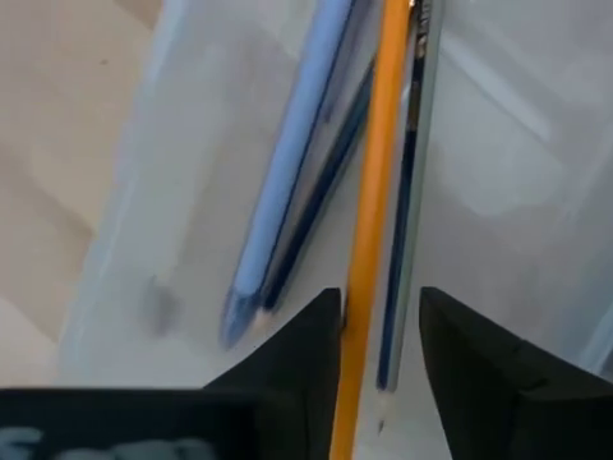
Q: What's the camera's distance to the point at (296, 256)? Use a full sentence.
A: In this image, the depth of the point at (296, 256) is roughly 14.0 cm.
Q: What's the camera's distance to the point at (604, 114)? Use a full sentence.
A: In this image, the depth of the point at (604, 114) is roughly 11.9 cm.
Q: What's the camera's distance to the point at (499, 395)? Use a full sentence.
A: In this image, the depth of the point at (499, 395) is roughly 6.1 cm.
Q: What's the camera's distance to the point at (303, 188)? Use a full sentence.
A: In this image, the depth of the point at (303, 188) is roughly 13.7 cm.
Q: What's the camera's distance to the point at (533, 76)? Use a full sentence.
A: In this image, the depth of the point at (533, 76) is roughly 12.1 cm.
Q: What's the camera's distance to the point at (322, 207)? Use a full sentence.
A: In this image, the depth of the point at (322, 207) is roughly 13.7 cm.
